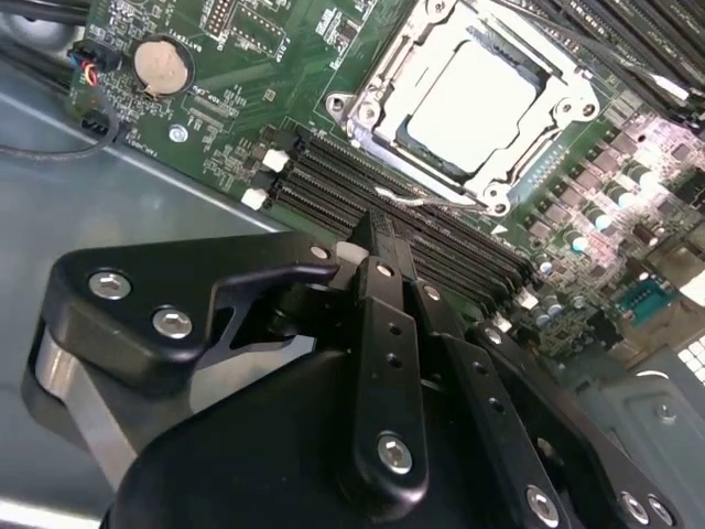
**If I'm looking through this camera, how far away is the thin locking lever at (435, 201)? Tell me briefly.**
In this image, the depth of the thin locking lever at (435, 201) is roughly 21.1 cm.

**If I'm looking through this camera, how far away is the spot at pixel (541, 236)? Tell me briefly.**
In this image, the depth of the spot at pixel (541, 236) is roughly 21.7 cm.

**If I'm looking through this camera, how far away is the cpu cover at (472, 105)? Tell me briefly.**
In this image, the depth of the cpu cover at (472, 105) is roughly 17.8 cm.

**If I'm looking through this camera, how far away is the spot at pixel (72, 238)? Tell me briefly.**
In this image, the depth of the spot at pixel (72, 238) is roughly 14.9 cm.

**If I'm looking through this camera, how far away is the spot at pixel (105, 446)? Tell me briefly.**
In this image, the depth of the spot at pixel (105, 446) is roughly 6.5 cm.

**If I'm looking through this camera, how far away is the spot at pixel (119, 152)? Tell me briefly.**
In this image, the depth of the spot at pixel (119, 152) is roughly 18.5 cm.

